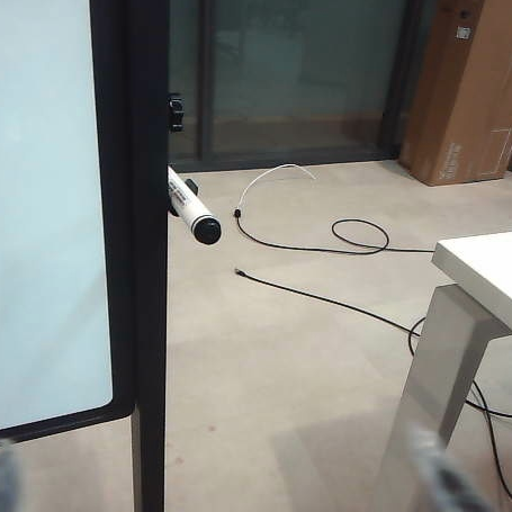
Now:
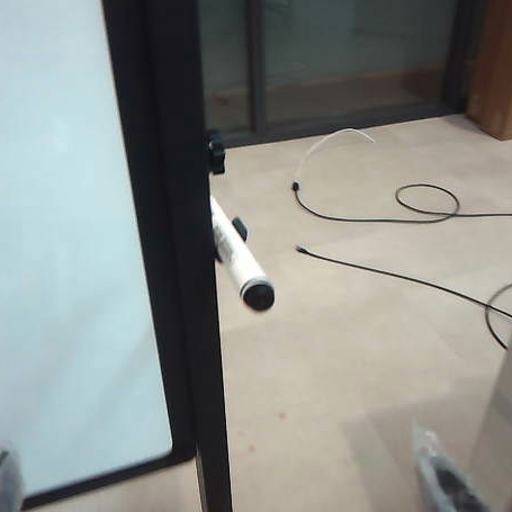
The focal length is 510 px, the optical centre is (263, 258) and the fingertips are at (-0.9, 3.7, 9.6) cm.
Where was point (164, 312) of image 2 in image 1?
[117, 249]
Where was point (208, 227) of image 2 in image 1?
[165, 174]
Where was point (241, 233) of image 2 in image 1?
[193, 189]
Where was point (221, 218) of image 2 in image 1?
[175, 177]
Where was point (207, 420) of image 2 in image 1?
[147, 371]
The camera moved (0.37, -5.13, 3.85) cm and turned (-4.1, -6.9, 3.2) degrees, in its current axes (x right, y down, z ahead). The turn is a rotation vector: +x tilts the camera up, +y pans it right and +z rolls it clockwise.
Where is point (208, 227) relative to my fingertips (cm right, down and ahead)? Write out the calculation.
Match in image 1: (165, 174)
Lens distortion: small
Without the rotation = (165, 174) rotated by (4.1, 6.9, -3.2) degrees = (221, 142)
Parallax in y = 142 - 227 = -85 px
Pixels from centre = 142 - 258 = -116 px
Depth = (focal length × move down - pixels from centre × move ahead) / parallax = (510 × (-5.13) - (-116) × 3.85) / (-85) = (-2616.3 - (-446.6)) / (-85) = -2169.7 / (-85) = 25.5 cm
Right of the camera = (x - centre x) × depth / focal length = (208 - 263) × 25.5 / 510 = -2.8 cm
Down from the camera = (y - centre y) × depth / focal length = (227 - 258) × 25.5 / 510 = -1.6 cm
From the fingertips = (right, down, depth) - fingertips = (-2.8, -1.6, 25.5) - (-0.9, 3.7, 9.6) = (-1.9, -5.3, 15.9) cm
Between the fingers? no
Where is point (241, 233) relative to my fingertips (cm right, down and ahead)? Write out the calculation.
Match in image 1: (193, 189)
Lens distortion: small
Without the rotation = (193, 189) rotated by (4.1, 6.9, -3.2) degrees = (250, 155)
Parallax in y = 155 - 233 = -78 px
Pixels from centre = 155 - 258 = -103 px
Depth = (focal length × move down - pixels from centre × move ahead) / parallax = (510 × (-5.13) - (-103) × 3.85) / (-78) = (-2616.3 - (-396.55)) / (-78) = -2219.75 / (-78) = 28.5 cm
Right of the camera = (x - centre x) × depth / focal length = (241 - 263) × 28.5 / 510 = -1.2 cm
Down from the camera = (y - centre y) × depth / focal length = (233 - 258) × 28.5 / 510 = -1.4 cm
From the fingertips = (right, down, depth) - fingertips = (-1.2, -1.4, 28.5) - (-0.9, 3.7, 9.6) = (-0.3, -5.1, 18.9) cm
Between the fingers? no
